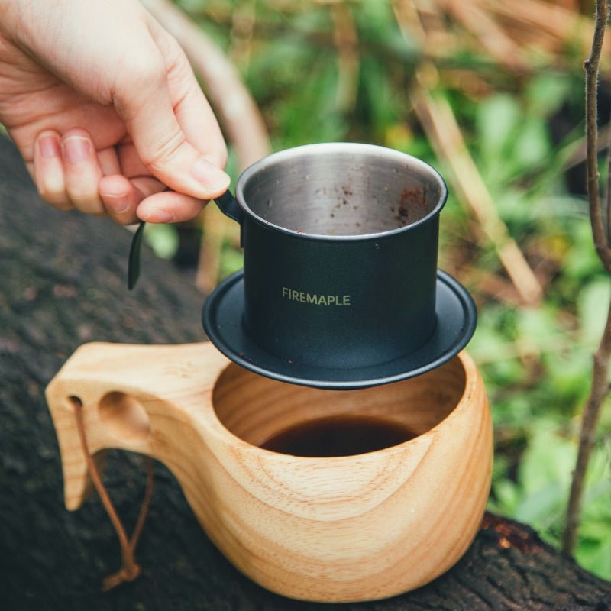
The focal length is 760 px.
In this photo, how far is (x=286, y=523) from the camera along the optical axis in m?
0.86

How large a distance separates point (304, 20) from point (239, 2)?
0.86 ft

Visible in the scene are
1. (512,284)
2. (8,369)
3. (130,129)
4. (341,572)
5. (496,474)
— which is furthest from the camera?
(512,284)

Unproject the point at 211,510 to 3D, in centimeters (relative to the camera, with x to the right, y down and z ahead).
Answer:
(-12, 25, 94)

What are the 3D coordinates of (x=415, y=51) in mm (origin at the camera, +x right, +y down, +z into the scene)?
(394, -912, 2730)

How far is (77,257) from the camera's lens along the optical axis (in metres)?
1.66

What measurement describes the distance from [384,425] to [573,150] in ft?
5.67

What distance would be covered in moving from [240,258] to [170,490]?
1.35m

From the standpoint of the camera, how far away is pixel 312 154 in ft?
3.27

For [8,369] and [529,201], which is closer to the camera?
[8,369]

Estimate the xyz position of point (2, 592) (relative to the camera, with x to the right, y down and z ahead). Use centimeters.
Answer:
(-50, 48, 126)

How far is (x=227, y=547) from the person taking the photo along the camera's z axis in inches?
37.3

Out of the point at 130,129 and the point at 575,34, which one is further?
the point at 575,34

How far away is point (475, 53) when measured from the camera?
108 inches

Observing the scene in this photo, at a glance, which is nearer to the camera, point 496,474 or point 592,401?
point 592,401

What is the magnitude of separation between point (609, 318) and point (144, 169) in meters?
0.74

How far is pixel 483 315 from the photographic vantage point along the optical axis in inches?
87.4

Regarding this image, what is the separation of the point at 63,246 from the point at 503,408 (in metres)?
1.11

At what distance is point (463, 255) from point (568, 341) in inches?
21.8

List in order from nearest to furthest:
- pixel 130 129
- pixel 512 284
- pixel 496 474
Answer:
pixel 130 129 < pixel 496 474 < pixel 512 284

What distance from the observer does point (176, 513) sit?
114cm

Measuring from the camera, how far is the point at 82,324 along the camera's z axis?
4.93ft

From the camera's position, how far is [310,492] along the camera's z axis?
83 centimetres
